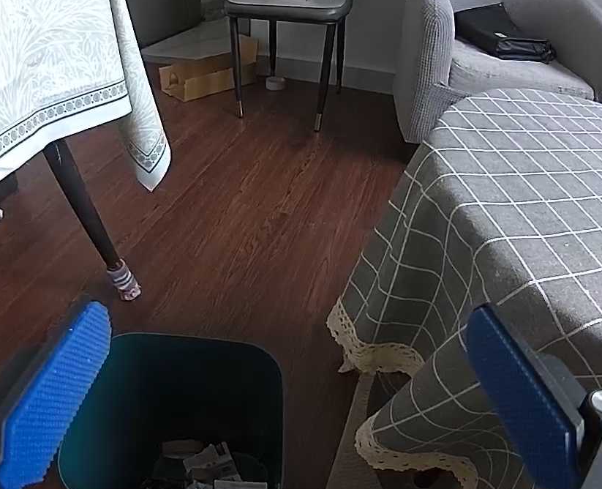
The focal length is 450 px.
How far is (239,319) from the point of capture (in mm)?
891

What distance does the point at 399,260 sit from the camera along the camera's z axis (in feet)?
1.244

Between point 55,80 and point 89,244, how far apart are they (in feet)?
2.029

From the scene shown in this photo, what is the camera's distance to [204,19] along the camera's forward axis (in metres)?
2.824

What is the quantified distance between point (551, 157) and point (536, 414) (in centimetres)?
38.1

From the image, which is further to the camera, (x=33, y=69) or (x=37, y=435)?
(x=33, y=69)

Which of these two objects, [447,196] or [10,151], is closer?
[447,196]

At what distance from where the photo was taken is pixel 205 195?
1217 mm

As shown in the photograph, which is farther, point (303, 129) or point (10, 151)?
point (303, 129)

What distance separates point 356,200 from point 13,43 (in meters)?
0.963

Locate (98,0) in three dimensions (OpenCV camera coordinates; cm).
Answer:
(-26.9, -31.4, 48.5)

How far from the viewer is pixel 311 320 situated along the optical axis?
90.1 centimetres

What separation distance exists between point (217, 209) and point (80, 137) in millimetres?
699

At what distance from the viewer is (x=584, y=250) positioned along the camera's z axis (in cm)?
27.4

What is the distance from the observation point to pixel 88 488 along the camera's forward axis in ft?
1.364

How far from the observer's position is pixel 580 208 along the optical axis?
0.315 meters

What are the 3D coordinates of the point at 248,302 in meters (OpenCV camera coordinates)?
(-0.108, 0.122, 0.928)
